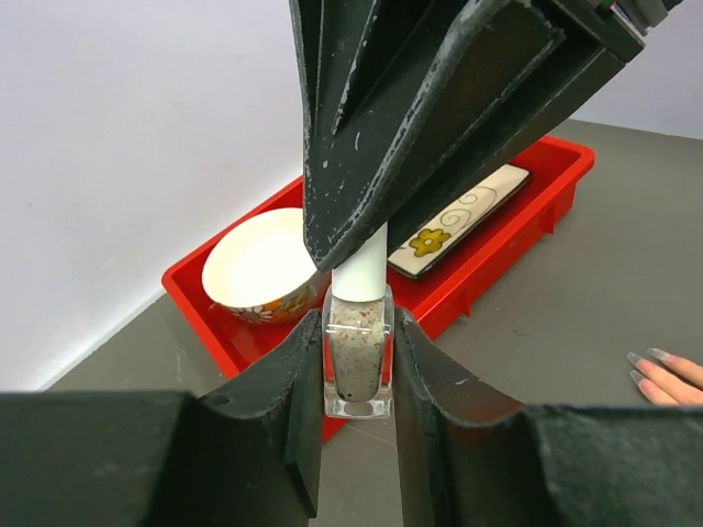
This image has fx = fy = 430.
Seen from the camera, point (421, 417) lies at a depth of 0.069 m.
From the camera's viewpoint, the farther of point (382, 346) and point (279, 456) is point (382, 346).
Along the camera's viewing axis, point (462, 272) is 0.393 m out.
Measured in 3D, the distance from point (434, 190) to point (382, 346) is 0.044 m.
Looking through the camera, point (431, 447) is about 0.060 m away.
The image puts point (434, 190) at a depth of 0.115 m.
Looking through the camera, point (426, 247) is about 0.491 m away.
